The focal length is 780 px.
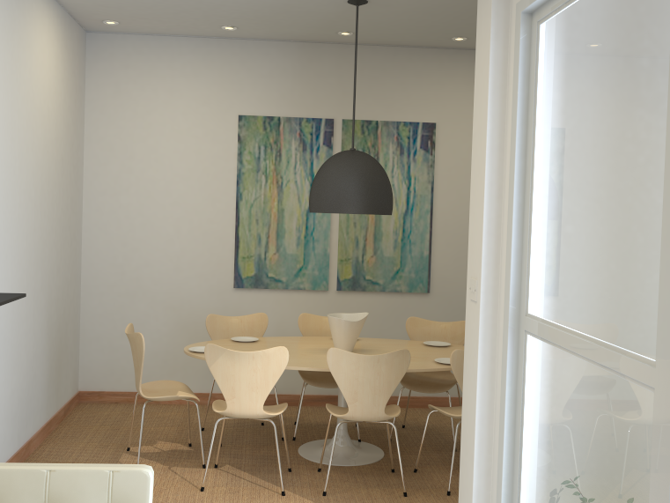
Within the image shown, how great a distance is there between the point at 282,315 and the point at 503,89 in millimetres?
3603

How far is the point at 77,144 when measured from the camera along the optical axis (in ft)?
20.9

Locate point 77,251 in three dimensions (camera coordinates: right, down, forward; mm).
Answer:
(-2168, 0, 6491)

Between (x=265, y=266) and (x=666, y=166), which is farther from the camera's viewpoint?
(x=265, y=266)

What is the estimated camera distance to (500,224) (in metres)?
3.79

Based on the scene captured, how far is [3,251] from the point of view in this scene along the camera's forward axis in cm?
461

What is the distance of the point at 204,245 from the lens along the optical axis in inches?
266

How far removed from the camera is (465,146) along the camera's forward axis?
273 inches

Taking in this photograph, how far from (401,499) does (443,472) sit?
2.07ft

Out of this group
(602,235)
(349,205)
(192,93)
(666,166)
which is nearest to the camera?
(666,166)

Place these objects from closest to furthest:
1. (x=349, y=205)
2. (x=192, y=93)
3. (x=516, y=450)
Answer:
(x=516, y=450)
(x=349, y=205)
(x=192, y=93)

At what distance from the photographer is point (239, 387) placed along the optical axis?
15.4 feet

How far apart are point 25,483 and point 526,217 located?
2.38 m

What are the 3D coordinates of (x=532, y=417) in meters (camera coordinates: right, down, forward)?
(0.88, 0.74, 3.50)

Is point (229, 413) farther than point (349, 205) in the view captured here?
No

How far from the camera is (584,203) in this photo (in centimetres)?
300

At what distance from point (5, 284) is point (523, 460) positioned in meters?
3.15

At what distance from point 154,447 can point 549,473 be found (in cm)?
317

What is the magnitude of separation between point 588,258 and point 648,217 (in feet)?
1.53

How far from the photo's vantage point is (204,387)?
22.4 feet

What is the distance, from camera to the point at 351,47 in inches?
267

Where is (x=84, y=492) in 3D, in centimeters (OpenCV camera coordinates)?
(-73, 70, 227)

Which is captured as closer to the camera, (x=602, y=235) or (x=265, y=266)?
(x=602, y=235)
